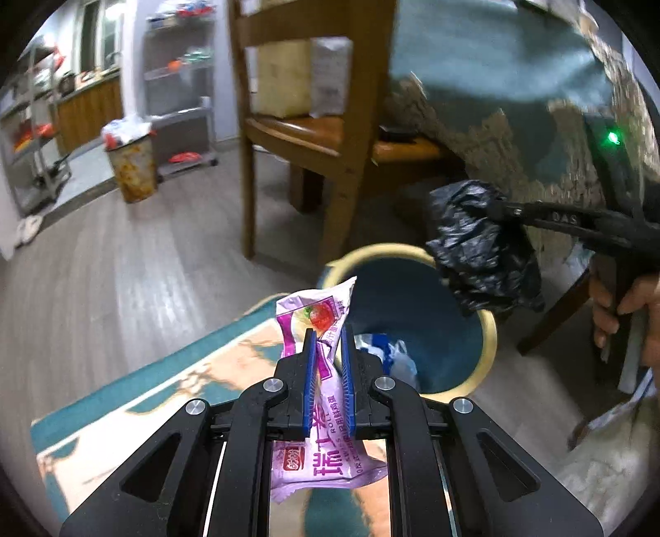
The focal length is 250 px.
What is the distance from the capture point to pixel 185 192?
0.955m

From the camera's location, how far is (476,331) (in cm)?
33.7

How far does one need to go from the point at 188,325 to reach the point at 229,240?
32.3 centimetres

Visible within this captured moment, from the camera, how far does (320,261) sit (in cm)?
46.1

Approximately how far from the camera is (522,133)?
248mm

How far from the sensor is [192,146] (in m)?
1.103

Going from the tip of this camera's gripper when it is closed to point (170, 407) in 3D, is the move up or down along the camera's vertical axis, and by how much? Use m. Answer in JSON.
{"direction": "down", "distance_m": 0.122}

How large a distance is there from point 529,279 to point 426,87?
0.343 meters

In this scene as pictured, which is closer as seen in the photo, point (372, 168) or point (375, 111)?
point (375, 111)

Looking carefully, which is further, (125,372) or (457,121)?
(125,372)

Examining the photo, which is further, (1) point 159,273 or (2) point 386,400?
(1) point 159,273

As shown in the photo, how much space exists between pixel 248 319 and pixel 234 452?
28.0cm

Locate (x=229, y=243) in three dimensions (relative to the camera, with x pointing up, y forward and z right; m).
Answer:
(0.095, 0.762, -0.325)

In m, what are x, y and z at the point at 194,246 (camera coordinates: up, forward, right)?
(0.085, 0.735, -0.442)

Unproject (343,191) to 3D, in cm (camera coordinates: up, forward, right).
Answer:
(11.7, 35.0, 1.8)

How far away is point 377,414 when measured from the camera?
0.070m

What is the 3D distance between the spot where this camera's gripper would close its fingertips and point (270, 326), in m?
0.202

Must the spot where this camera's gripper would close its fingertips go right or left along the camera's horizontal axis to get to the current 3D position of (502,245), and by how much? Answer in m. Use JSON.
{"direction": "right", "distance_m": 0.159}

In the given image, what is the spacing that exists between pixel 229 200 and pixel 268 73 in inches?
26.55

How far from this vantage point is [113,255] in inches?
26.00

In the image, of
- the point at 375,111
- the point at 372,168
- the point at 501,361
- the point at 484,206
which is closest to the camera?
the point at 484,206

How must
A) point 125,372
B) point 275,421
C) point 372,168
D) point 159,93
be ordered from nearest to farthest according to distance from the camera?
point 275,421 → point 372,168 → point 125,372 → point 159,93

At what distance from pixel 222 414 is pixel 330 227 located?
0.358 metres

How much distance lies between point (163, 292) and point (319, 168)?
554 mm

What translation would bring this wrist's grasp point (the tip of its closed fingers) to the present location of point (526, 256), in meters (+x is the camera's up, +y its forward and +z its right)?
(0.050, 0.058, 0.186)

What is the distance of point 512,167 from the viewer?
31.4 cm

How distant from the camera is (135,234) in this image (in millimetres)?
742
